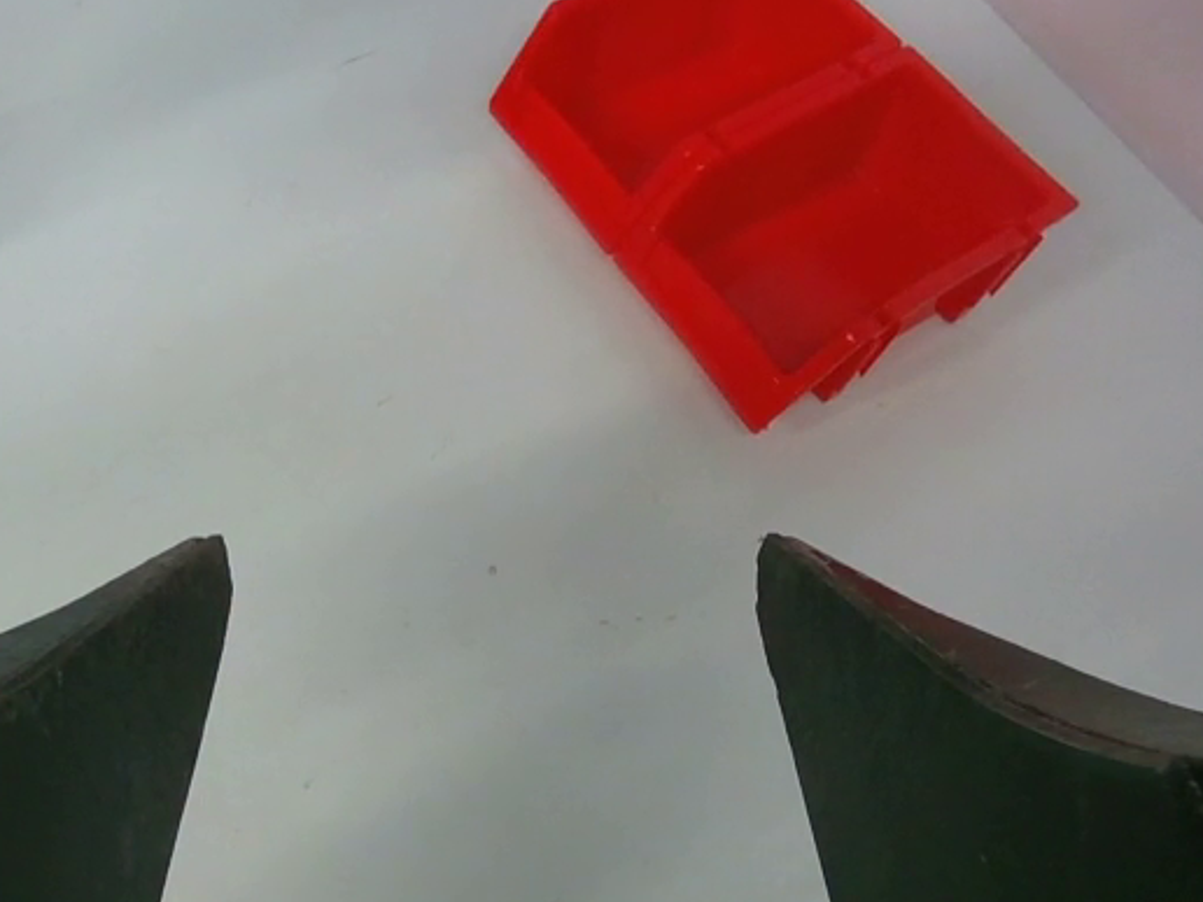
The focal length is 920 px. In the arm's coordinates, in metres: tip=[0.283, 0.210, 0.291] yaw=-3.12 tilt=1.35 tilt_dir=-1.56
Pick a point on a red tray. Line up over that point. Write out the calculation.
Red tray: pixel (791, 180)
Going straight down, the gripper lands at: (483, 776)
Offset right in the picture ~ 0.164 m
Offset up in the picture ~ 0.296 m
Picture right, in the arm's axes = (cos(yaw), sin(yaw)) = (cos(-3.12), sin(-3.12)) = (-1.000, -0.022)
Picture up, in the arm's axes = (-sin(yaw), cos(yaw)) = (0.022, -1.000)
Move = offset right * picture right + offset up * picture up = 0.164 * (-1.000, -0.022) + 0.296 * (0.022, -1.000) = (-0.157, -0.300) m
Target = tip + move = (0.283, 0.210) + (-0.157, -0.300) = (0.126, -0.090) m
Distance to move = sqrt((-0.157)**2 + (-0.300)**2) = 0.339 m
Lined up already (within 0.02 m)? 0.339 >= 0.02, so no
